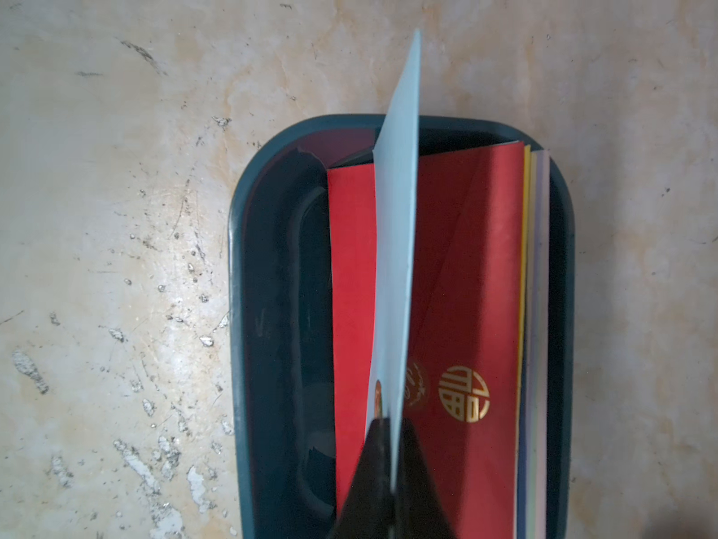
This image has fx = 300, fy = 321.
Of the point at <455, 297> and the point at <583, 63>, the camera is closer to the point at <455, 297>.
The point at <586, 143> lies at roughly 208 mm from the camera.
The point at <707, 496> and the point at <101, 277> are 496 mm apart.
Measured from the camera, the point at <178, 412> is 202 mm away.
